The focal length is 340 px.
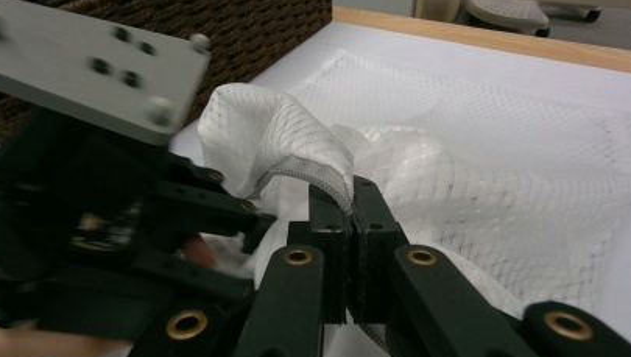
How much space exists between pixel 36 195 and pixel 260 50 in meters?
0.296

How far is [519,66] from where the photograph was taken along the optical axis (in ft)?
1.107

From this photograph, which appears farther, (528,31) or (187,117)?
(528,31)

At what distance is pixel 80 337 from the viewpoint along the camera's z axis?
4.74 inches

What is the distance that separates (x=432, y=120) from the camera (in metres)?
0.290

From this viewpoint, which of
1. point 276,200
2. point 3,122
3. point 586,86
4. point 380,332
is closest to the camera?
point 380,332

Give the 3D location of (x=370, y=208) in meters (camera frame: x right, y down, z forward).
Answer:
(0.015, 0.008, 0.092)

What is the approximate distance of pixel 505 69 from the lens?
33.6 cm

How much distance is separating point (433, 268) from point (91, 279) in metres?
0.104

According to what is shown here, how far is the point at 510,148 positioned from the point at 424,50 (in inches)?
6.66

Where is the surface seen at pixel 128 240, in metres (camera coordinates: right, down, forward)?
(-0.065, 0.022, 0.115)

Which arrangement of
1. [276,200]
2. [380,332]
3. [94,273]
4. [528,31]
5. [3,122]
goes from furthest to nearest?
[528,31] > [3,122] > [276,200] > [94,273] > [380,332]

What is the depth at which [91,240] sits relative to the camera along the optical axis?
4.31 inches

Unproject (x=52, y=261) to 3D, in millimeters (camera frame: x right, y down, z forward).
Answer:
(-81, 25, 101)

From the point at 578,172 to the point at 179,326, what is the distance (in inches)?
10.83

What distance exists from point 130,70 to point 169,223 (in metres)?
0.081

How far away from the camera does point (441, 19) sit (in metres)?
1.600

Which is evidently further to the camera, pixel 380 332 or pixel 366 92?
pixel 366 92

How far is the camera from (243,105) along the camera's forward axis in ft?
0.534

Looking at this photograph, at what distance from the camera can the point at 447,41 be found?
1.266 feet

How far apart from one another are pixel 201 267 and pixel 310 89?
248mm

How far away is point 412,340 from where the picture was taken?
2.67 inches

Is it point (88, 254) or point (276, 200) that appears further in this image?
point (276, 200)
